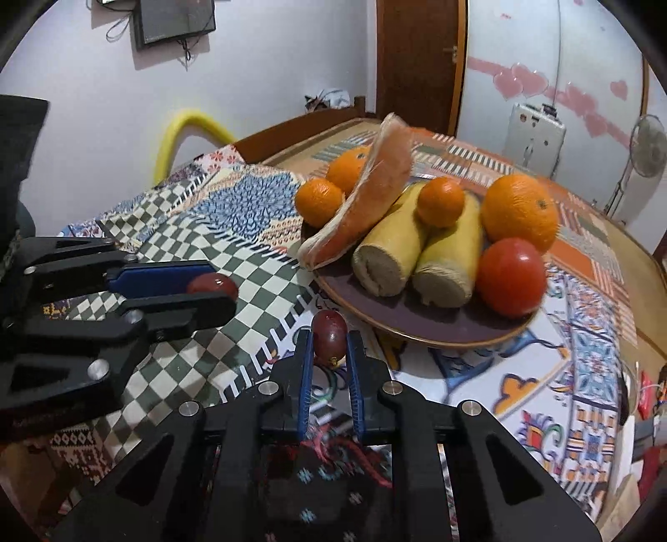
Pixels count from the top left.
Could you estimate how far the surface at (380, 103) is from the camera? -> Approximately 225.3 cm
The surface at (448, 309) — depth? -> Approximately 14.6 cm
Which is further off, the surface at (408, 259) or the surface at (224, 225)? -> The surface at (224, 225)
